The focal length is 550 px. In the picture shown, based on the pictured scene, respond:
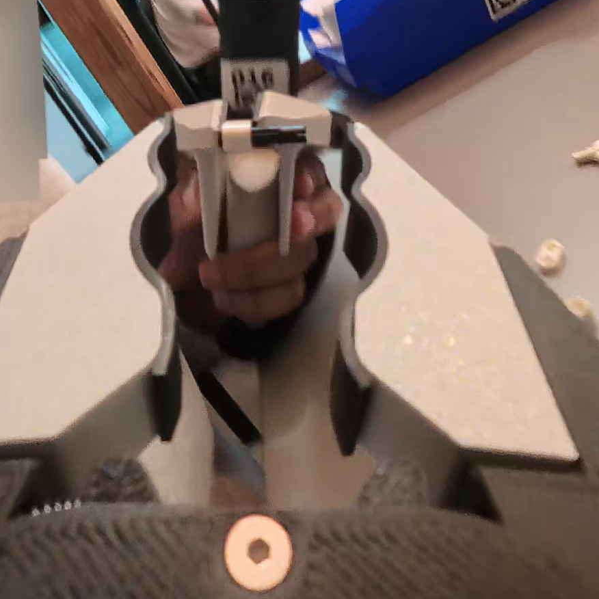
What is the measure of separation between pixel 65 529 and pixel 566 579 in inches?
1.78

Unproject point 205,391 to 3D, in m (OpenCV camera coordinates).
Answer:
(-0.047, 0.040, 0.280)

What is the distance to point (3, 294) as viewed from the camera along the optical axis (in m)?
0.080

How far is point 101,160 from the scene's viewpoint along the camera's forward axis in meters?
2.766

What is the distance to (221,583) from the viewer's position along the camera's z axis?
0.055 meters

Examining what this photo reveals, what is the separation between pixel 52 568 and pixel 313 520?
0.079 feet

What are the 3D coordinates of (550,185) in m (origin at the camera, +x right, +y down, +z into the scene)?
(0.125, -0.060, 0.281)

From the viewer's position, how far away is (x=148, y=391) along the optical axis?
73 millimetres

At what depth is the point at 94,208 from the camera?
3.73 inches

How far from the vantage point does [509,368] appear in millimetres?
77

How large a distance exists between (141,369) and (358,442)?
3.3 centimetres

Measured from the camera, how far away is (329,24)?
46.8 centimetres

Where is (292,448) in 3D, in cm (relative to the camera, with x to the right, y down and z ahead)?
(-0.5, 5.6, 24.4)

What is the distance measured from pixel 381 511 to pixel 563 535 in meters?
0.019

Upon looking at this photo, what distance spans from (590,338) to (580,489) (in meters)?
0.023

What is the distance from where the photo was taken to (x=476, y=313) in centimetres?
8.3

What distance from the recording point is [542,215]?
0.268m
